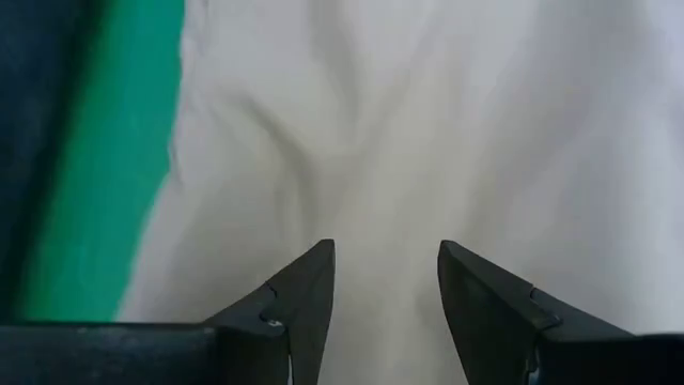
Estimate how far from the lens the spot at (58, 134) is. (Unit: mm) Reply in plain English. In this image, the depth of the spot at (58, 134) is roughly 144 millimetres.
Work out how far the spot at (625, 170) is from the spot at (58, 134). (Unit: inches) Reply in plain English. The segment joining the spot at (625, 170) and the spot at (58, 134) has a length of 10 inches.
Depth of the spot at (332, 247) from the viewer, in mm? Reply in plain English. In camera coordinates, the spot at (332, 247) has a depth of 100 millimetres.
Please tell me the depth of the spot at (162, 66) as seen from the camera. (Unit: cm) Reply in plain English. Seen from the camera, the spot at (162, 66) lies at a depth of 16 centimetres.
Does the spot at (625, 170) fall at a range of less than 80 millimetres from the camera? No
